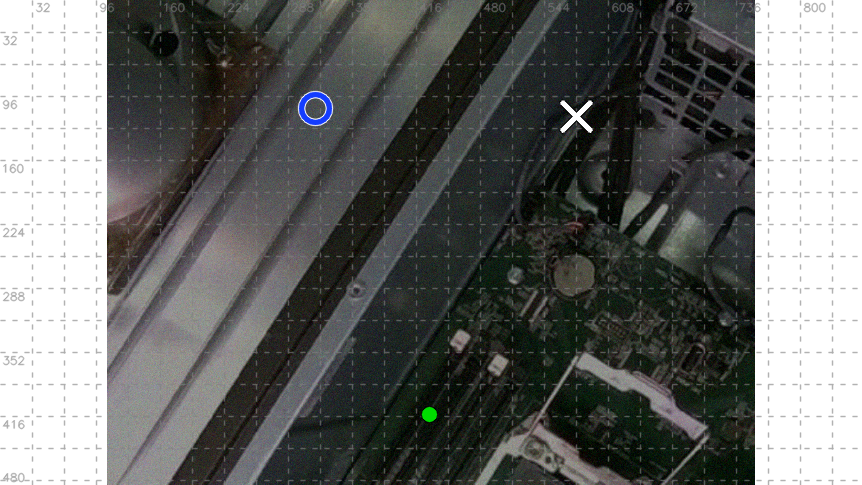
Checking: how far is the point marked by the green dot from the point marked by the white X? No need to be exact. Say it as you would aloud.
sixteen centimetres
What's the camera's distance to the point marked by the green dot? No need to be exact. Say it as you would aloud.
thirty-one centimetres
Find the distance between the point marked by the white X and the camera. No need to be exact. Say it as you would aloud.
thirty-four centimetres
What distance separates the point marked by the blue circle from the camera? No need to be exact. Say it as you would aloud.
thirty-eight centimetres
